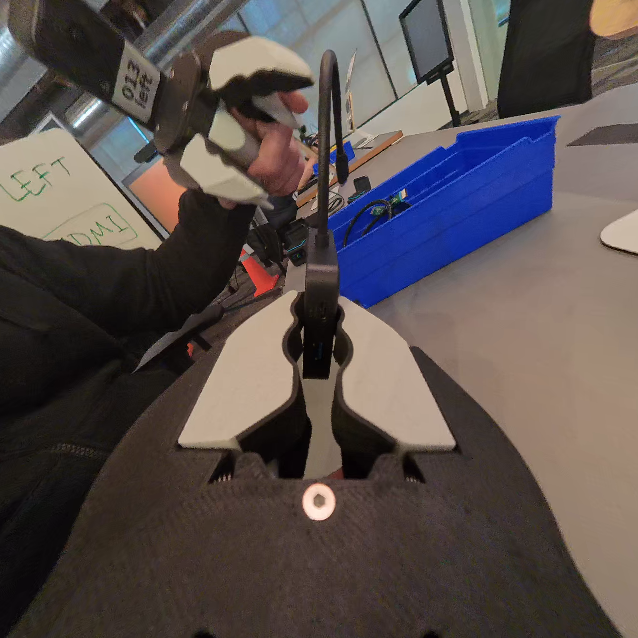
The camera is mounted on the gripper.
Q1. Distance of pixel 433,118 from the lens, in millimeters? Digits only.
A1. 4399

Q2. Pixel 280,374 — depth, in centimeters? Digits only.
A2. 8.1

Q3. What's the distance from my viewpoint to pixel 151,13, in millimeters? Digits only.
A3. 3282

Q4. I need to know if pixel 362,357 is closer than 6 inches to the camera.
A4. yes

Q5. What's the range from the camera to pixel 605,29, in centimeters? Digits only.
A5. 20.9

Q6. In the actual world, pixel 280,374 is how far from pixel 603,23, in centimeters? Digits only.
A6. 36.9

